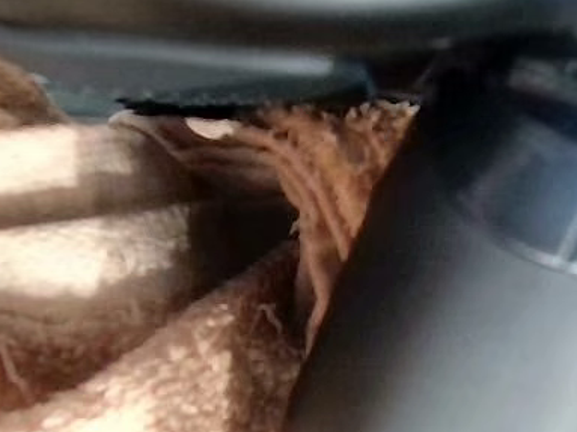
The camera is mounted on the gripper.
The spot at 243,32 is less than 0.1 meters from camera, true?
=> Yes
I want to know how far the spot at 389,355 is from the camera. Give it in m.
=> 0.063 meters
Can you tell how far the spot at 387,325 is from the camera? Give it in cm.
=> 6.4 centimeters
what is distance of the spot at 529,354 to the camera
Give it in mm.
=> 57 millimeters
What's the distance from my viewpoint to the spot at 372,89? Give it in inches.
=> 2.6 inches
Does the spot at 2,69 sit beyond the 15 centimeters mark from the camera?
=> No
